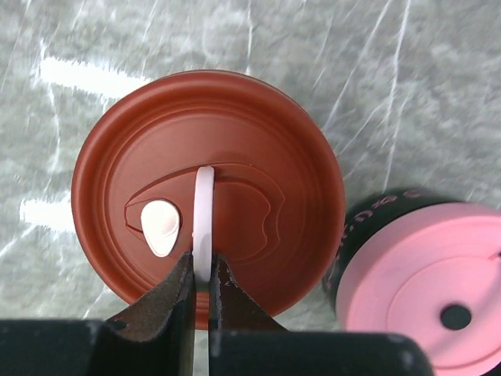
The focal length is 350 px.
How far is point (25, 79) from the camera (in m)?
0.225
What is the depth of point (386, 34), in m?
0.223
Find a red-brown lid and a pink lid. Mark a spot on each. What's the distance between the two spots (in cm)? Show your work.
Red-brown lid: pixel (224, 121), depth ≈ 13.3 cm
Pink lid: pixel (429, 279), depth ≈ 19.0 cm
Gap across the image ≈ 13.2 cm
Depth gap = 19.0 - 13.3 = 5.7 cm
Distance = √(gap across the image² + depth gap²) = √(13.2² + 5.7²) = 14.4 cm
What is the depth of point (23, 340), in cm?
3.3
